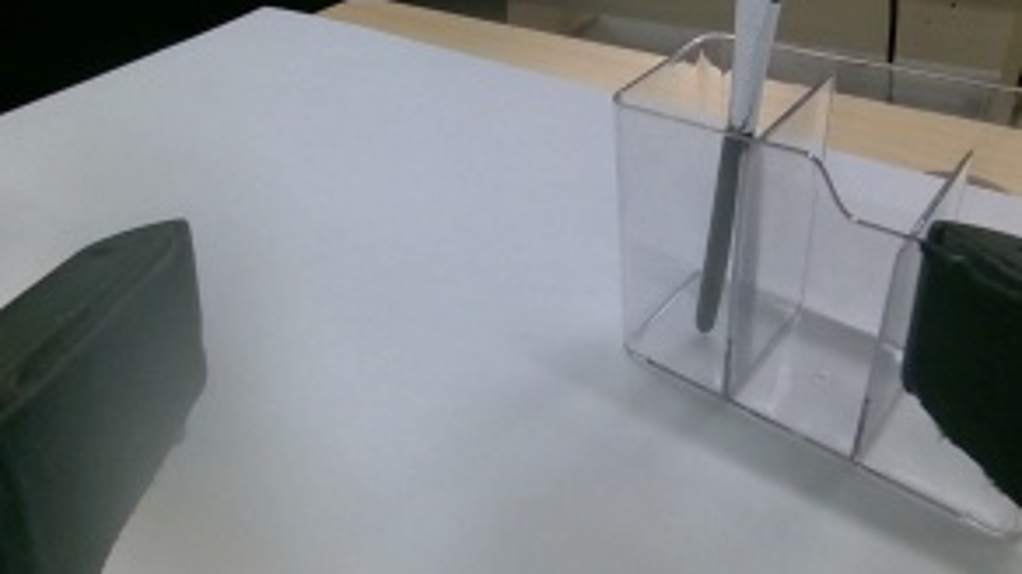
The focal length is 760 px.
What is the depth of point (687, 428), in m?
0.243
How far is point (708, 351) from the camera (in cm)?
24.5
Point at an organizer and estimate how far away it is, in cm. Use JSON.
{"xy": [890, 148], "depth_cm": 22.6}
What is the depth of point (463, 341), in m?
0.289
